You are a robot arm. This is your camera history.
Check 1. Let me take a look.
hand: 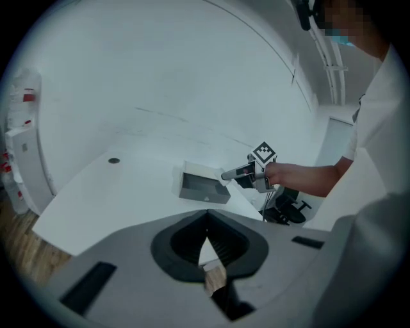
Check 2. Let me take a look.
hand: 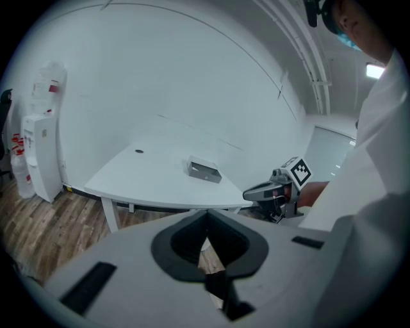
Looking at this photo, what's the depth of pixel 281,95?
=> 41.8 in
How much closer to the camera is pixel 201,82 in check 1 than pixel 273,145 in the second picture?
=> 33.1 in
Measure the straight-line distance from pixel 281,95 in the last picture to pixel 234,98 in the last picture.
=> 37.5 in
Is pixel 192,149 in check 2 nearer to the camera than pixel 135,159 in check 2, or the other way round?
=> pixel 135,159 in check 2
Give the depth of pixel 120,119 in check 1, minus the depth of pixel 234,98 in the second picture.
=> -16.6 in
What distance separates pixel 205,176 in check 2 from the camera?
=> 25.4 in
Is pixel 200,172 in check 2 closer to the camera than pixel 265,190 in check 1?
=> no
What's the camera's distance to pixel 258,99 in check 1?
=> 26.5 in
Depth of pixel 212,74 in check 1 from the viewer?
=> 19.9 in
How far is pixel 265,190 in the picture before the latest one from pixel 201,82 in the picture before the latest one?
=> 26.9 in
